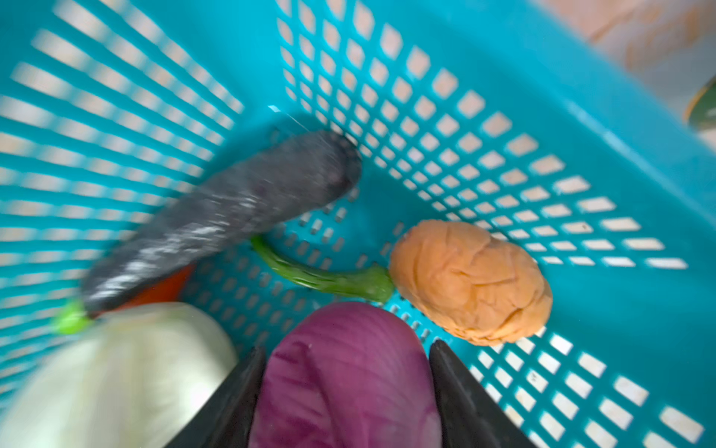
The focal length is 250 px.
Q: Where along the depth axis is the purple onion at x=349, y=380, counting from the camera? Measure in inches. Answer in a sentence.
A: The z-distance from the camera to the purple onion at x=349, y=380 is 2.8 inches.
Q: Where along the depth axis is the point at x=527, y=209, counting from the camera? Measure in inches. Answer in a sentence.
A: The z-distance from the camera to the point at x=527, y=209 is 4.4 inches.
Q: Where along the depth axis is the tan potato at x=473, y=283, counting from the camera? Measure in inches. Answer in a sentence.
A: The z-distance from the camera to the tan potato at x=473, y=283 is 4.3 inches.
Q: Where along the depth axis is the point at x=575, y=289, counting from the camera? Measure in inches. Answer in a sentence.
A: The z-distance from the camera to the point at x=575, y=289 is 4.6 inches.
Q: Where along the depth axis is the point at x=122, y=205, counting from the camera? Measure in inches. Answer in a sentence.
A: The z-distance from the camera to the point at x=122, y=205 is 5.1 inches.
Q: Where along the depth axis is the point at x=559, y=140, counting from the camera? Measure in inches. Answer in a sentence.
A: The z-distance from the camera to the point at x=559, y=140 is 3.0 inches.
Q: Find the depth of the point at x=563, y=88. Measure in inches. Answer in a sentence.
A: Seen from the camera, the point at x=563, y=88 lies at a depth of 2.6 inches.
